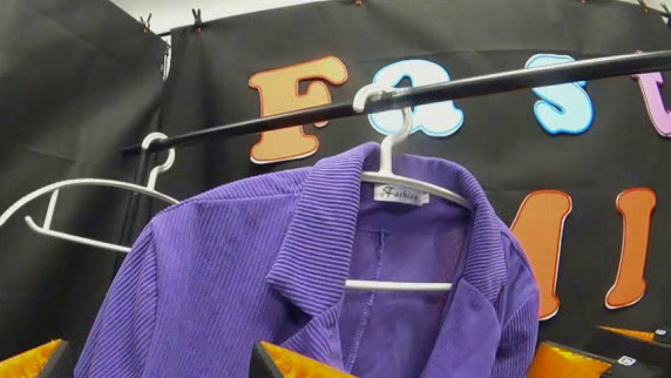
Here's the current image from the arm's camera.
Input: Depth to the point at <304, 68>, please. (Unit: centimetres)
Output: 105.1 cm.
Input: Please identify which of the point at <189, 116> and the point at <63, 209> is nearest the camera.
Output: The point at <63, 209>.
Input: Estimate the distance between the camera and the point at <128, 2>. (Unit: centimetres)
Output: 204.6 cm.
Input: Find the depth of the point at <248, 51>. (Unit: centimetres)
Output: 111.5 cm.
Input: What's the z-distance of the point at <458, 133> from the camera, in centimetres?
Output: 93.1 cm.
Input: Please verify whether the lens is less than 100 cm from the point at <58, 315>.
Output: Yes.
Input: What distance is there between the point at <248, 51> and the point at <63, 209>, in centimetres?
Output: 79.3 cm.
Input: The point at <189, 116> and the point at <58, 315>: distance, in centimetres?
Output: 78.0 cm.
